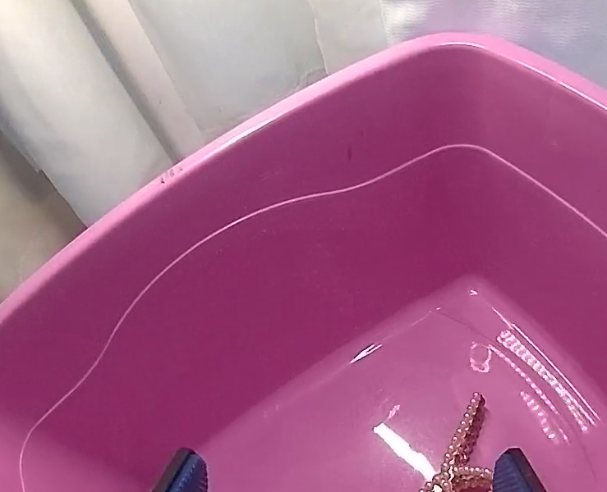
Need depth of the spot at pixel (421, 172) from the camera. 281 mm
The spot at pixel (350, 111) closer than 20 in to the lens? yes
